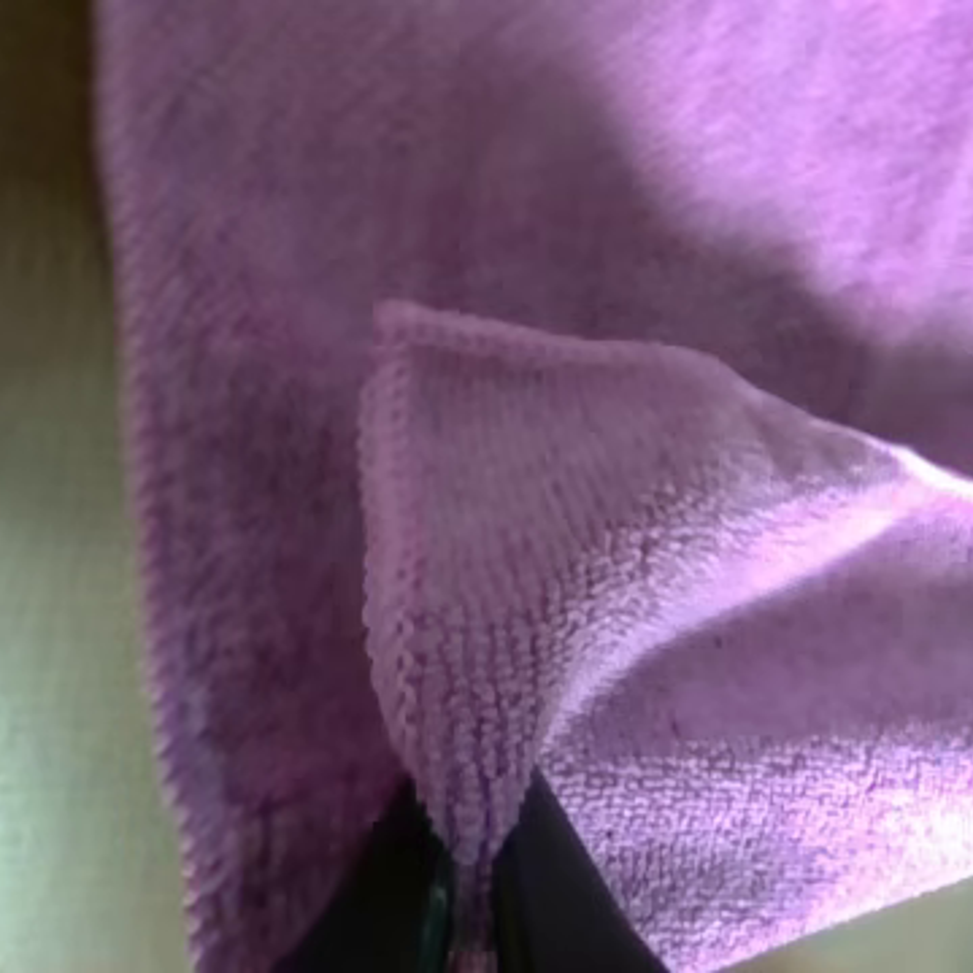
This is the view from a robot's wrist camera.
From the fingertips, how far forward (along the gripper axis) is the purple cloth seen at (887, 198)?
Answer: ~122 mm
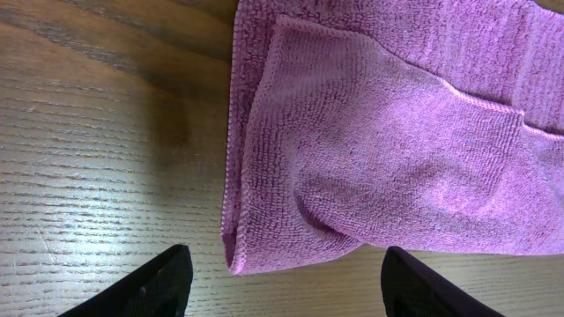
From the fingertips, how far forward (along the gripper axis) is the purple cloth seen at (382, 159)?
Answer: ~64 mm
